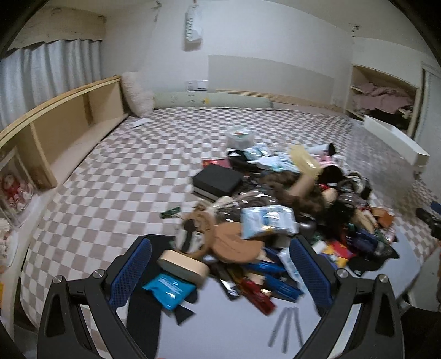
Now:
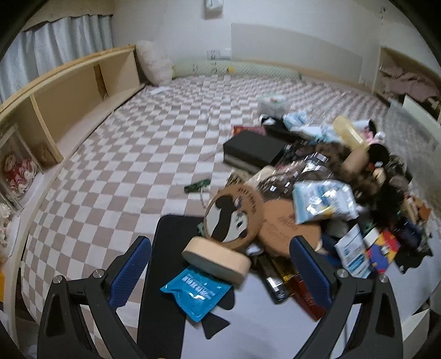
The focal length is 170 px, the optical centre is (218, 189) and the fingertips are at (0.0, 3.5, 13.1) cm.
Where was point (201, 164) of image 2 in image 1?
[174, 195]
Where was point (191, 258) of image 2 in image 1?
[164, 264]
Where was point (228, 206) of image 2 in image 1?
[191, 227]
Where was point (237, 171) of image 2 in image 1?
[202, 200]
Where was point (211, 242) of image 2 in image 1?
[178, 253]
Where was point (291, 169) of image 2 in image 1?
[242, 197]
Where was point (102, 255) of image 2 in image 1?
[97, 265]
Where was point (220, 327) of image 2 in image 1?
[187, 315]
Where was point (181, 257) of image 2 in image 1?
[157, 264]
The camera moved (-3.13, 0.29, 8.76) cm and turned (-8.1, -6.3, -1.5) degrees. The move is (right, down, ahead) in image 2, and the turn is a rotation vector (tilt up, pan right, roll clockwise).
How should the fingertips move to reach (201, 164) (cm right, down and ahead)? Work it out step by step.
In image 1: (174, 195)
Lens distortion: small
Without the rotation = (174, 195) rotated by (8.1, 6.3, 1.5) degrees = (193, 170)
Disparity in x = 193 − 201 = -8 px, too small to triangulate
Depth ≈ 37.8 cm
Right of the camera ≈ -4.0 cm
Down from the camera ≈ -5.6 cm
From the fingertips = (right, down, depth) − fingertips = (-4.0, -5.6, 37.8) − (0.0, 3.5, 13.1) = (-4.0, -9.1, 24.7) cm
Would closing now pinch that exact spot? no
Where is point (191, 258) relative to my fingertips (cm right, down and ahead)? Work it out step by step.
In image 1: (164, 264)
Lens distortion: too large to triangulate
Depth ≈ 20.2 cm
Right of the camera ≈ -3.5 cm
Down from the camera ≈ 8.8 cm
From the fingertips = (right, down, depth) − fingertips = (-3.5, 8.8, 20.2) − (0.0, 3.5, 13.1) = (-3.5, 5.3, 7.1) cm
Would closing now pinch that exact spot? no
